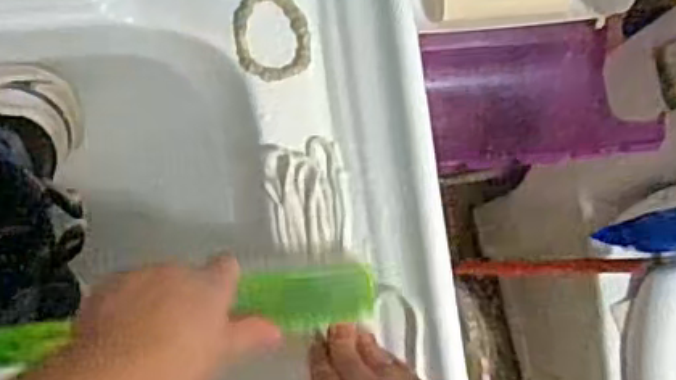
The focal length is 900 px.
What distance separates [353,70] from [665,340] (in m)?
0.61

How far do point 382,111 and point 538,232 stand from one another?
60.2cm

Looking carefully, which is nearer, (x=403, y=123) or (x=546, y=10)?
(x=403, y=123)

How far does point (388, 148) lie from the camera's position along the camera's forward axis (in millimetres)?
600

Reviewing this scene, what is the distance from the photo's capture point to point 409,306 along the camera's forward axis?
586 mm

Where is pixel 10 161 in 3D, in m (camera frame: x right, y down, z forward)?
(-0.218, -0.019, 0.595)

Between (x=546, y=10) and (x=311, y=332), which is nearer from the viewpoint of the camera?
(x=311, y=332)

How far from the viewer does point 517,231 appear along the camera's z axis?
1.19 m

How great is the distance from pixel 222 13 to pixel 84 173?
0.16 metres

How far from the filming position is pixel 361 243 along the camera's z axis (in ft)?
1.98

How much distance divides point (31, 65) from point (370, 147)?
252 millimetres

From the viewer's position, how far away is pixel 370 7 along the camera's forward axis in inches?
24.14

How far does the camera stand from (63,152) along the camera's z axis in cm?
65.7

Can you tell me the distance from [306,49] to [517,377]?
0.89 metres

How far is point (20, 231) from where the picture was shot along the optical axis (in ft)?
1.93

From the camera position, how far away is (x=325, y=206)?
0.61 metres

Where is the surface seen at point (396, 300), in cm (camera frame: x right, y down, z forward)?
(3.8, 7.2, 59.3)

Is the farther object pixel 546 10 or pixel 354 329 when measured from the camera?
pixel 546 10

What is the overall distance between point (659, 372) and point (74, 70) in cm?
73.7

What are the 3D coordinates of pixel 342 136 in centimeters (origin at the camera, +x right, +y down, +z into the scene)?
(0.3, -3.7, 61.6)

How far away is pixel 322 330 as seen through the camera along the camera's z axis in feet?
1.94
